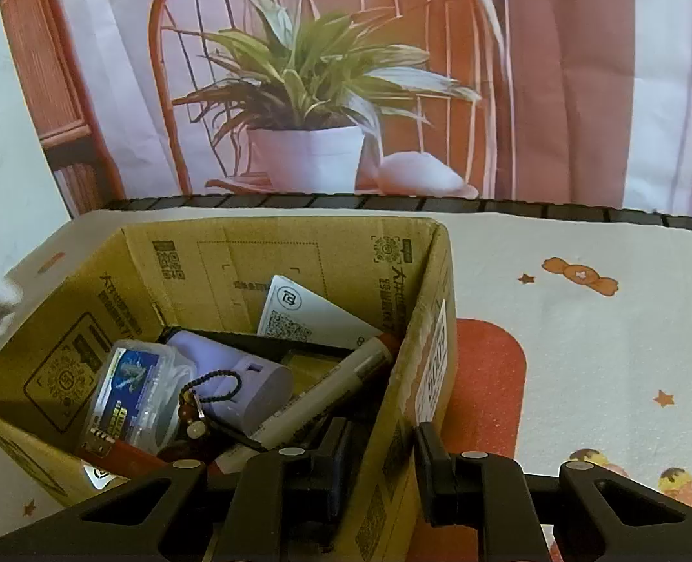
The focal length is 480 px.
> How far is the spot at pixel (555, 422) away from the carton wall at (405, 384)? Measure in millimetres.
147
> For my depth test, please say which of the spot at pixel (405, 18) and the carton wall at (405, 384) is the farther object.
spot at pixel (405, 18)
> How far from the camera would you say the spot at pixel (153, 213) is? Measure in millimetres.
602
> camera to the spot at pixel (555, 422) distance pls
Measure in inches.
9.3
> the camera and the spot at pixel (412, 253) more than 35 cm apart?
no
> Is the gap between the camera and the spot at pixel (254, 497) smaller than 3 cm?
no
